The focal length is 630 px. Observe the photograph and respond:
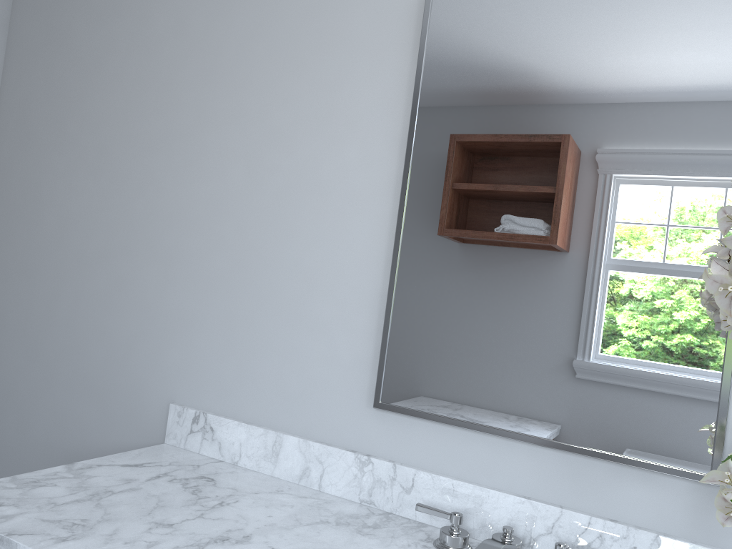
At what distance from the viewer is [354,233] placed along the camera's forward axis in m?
1.53

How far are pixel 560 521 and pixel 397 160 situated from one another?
853mm

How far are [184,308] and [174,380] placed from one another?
7.9 inches

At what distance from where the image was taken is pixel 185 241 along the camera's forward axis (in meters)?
1.78

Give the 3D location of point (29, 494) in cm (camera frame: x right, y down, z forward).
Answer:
(-67, 44, 126)

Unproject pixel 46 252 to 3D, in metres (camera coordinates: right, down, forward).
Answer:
(-1.03, -0.07, 2.05)

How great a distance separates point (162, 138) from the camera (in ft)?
6.08

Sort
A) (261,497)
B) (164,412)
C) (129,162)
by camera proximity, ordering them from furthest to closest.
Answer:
(129,162), (164,412), (261,497)

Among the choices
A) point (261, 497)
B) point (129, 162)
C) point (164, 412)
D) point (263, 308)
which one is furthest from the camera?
point (129, 162)

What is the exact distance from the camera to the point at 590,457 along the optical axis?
1.22m

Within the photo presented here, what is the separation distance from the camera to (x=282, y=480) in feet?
5.06

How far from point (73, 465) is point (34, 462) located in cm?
67

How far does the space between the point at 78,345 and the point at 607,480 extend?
1539mm

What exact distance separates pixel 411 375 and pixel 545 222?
439 millimetres

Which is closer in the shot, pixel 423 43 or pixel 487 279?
pixel 487 279

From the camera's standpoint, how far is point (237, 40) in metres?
1.75

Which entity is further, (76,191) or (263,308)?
(76,191)

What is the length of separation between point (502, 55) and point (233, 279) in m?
0.87

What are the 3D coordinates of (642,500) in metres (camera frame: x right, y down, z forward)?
(0.52, 0.43, 1.20)

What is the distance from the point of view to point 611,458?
121 centimetres

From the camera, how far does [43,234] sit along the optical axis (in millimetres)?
2062

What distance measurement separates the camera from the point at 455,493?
135 cm
